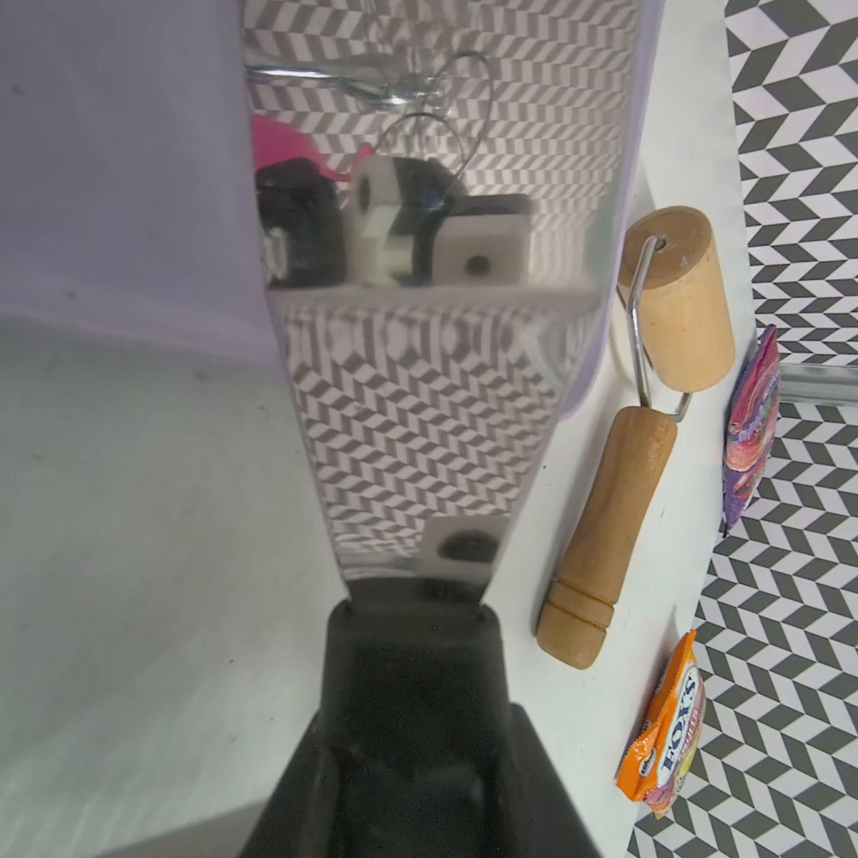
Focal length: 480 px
please estimate depth for the wooden roller at <584, 594>
=> Approx. 8.9 in
Looking at this picture, how long is the wooden roller at <584, 594>?
=> Approx. 4.8 in
